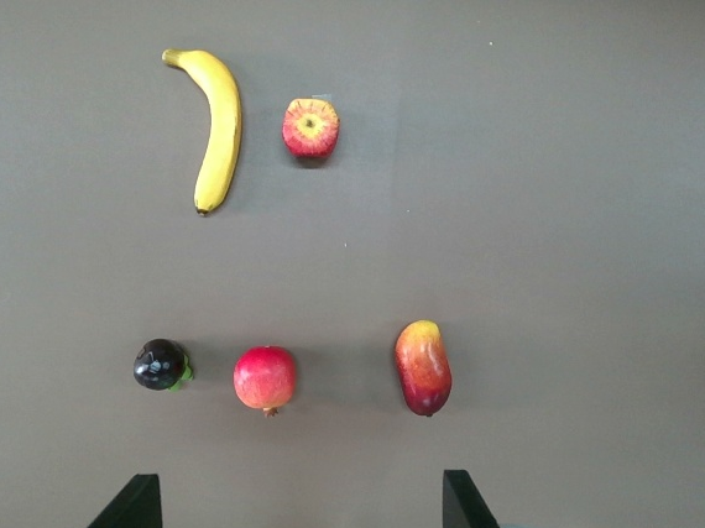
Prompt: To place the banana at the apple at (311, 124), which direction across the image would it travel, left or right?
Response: Right.

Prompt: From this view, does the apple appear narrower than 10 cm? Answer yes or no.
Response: Yes.

